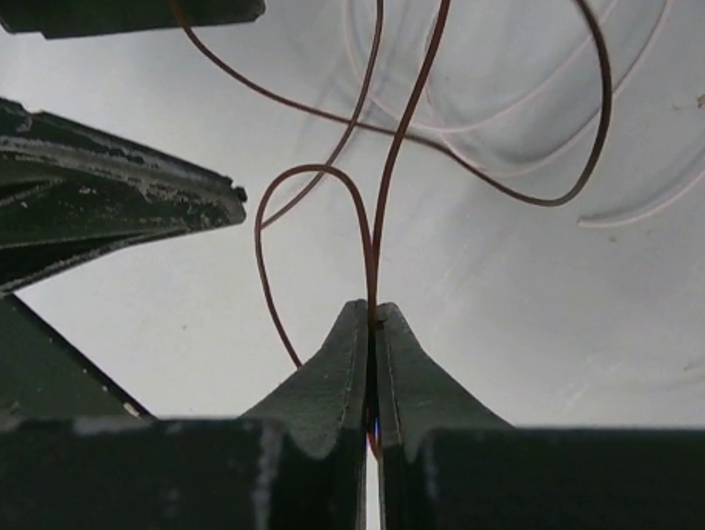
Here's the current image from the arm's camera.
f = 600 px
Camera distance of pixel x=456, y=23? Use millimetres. 183 millimetres.
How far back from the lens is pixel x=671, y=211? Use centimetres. 17.5 centimetres.
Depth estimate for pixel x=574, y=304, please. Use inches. 7.7 inches.
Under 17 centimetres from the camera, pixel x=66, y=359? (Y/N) N.
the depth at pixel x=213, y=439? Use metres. 0.034 metres.
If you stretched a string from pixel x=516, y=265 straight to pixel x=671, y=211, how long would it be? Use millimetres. 50 millimetres.
